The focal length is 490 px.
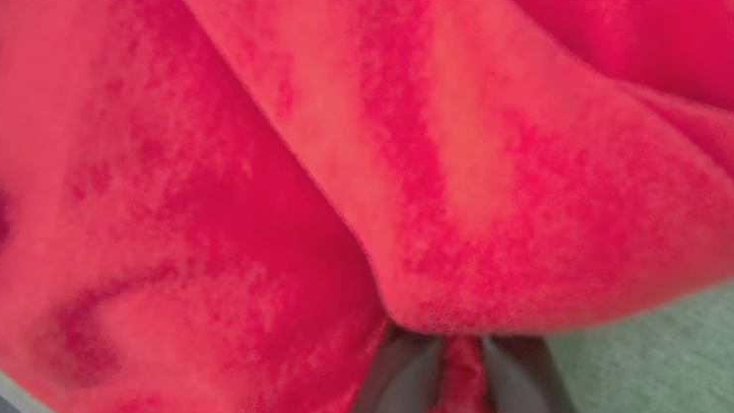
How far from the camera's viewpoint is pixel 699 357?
73 mm

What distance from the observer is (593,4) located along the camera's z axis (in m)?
0.073

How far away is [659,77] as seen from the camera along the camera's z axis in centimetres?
7.2

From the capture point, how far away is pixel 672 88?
71 millimetres

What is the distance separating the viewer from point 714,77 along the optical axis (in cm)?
6.8

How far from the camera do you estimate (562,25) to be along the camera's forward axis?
0.075 metres

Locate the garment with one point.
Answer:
(320,137)

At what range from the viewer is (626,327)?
7.8 cm
